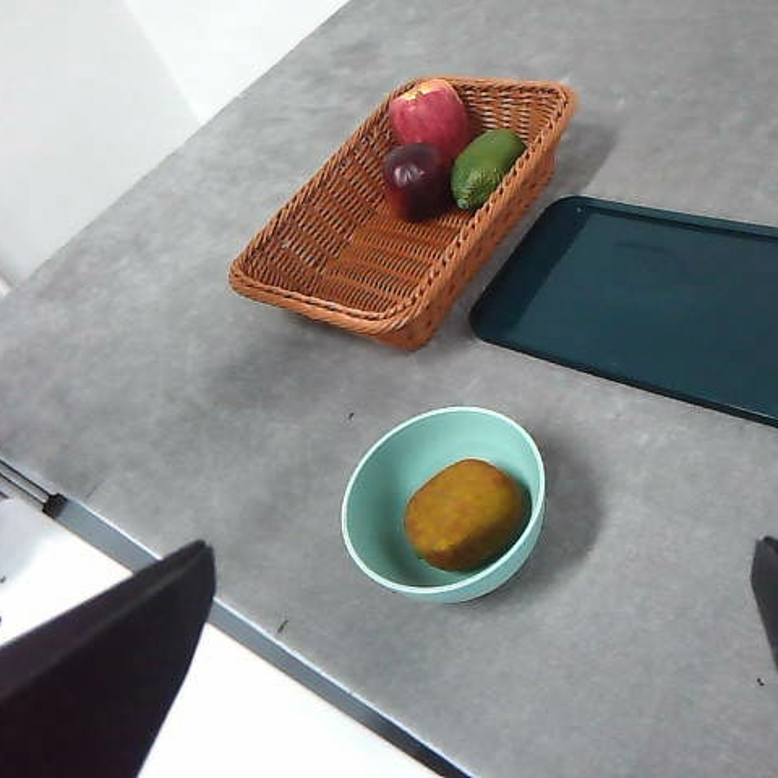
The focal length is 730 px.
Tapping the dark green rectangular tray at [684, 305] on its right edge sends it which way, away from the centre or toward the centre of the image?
toward the centre

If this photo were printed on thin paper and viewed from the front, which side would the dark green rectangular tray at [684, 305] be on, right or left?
right

